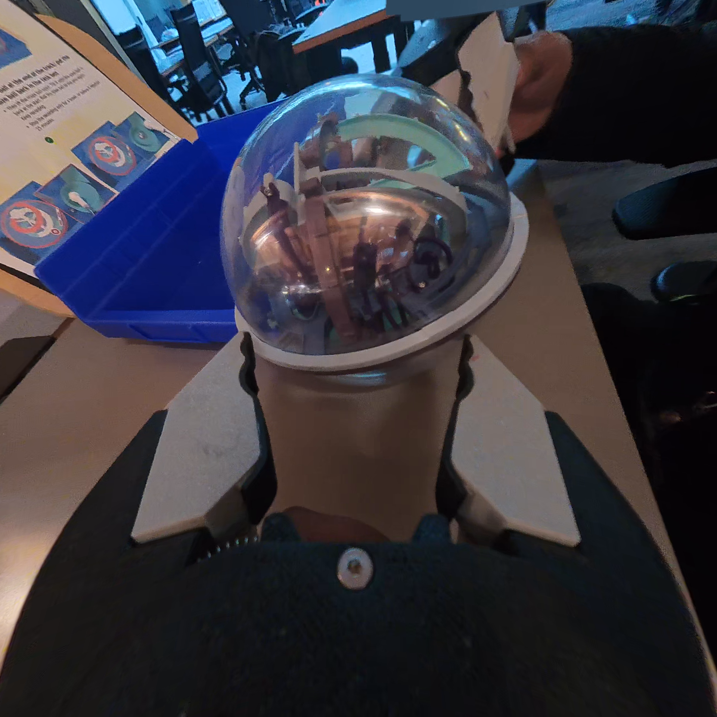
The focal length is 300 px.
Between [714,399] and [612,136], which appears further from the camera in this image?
[612,136]

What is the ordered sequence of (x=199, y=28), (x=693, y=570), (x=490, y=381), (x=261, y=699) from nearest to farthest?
1. (x=261, y=699)
2. (x=490, y=381)
3. (x=693, y=570)
4. (x=199, y=28)

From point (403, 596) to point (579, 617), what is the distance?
1.07 inches

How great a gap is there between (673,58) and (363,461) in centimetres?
37.0

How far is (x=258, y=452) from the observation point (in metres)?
0.074

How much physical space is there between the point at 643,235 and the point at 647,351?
0.428ft

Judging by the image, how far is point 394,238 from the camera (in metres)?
0.110

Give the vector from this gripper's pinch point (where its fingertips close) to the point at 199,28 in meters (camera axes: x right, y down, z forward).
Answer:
(-1.487, -3.077, 2.663)

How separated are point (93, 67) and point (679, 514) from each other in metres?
0.754

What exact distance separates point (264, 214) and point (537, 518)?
0.129 metres

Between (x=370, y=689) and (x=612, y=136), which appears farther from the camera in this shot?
(x=612, y=136)

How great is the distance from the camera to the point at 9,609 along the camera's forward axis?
20.1cm

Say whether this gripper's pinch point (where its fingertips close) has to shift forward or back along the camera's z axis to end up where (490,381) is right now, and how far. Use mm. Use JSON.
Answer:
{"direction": "back", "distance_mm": 54}

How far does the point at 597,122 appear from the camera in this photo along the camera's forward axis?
0.820 ft

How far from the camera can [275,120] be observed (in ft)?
0.423

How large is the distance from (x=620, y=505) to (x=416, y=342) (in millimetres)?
68

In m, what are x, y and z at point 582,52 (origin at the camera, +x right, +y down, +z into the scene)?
(0.167, -0.229, 0.225)

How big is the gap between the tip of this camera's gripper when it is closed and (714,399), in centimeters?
27.6

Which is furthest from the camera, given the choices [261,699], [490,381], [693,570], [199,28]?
[199,28]

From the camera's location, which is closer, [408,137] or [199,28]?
[408,137]

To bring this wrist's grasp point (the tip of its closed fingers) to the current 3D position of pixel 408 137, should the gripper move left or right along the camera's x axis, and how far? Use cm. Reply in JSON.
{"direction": "right", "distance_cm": 2.0}

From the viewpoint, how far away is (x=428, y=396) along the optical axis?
8.17 inches

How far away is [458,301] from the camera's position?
11.3 cm

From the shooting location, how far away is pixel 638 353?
0.304 metres

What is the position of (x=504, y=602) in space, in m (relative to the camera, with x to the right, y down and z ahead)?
(0.022, 0.037, 0.046)

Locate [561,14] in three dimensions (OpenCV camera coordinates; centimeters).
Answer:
(183.7, -311.5, 272.3)

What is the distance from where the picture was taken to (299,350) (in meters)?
0.120
